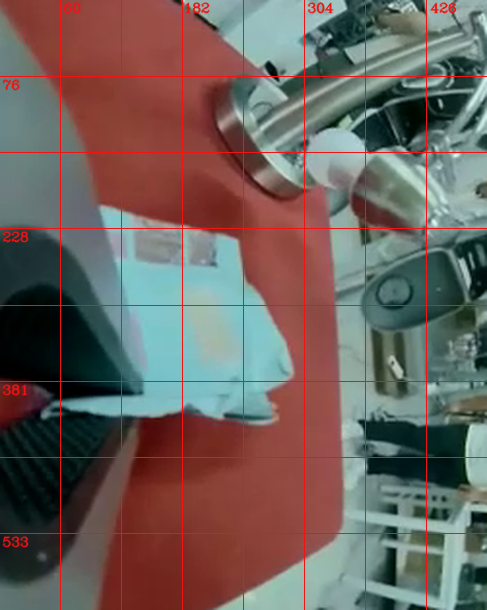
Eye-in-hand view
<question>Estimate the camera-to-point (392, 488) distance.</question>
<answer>188.9 centimetres</answer>
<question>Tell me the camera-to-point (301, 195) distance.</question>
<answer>34.5 centimetres</answer>
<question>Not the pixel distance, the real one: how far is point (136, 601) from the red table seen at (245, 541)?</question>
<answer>9.1 centimetres</answer>
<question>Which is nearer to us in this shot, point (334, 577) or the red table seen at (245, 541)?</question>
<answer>the red table seen at (245, 541)</answer>
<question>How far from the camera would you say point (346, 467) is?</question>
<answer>165.6 centimetres</answer>
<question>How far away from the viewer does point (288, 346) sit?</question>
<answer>26.9 centimetres</answer>
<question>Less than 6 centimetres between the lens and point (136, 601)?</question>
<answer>no</answer>
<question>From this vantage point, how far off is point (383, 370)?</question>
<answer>223.0 centimetres</answer>
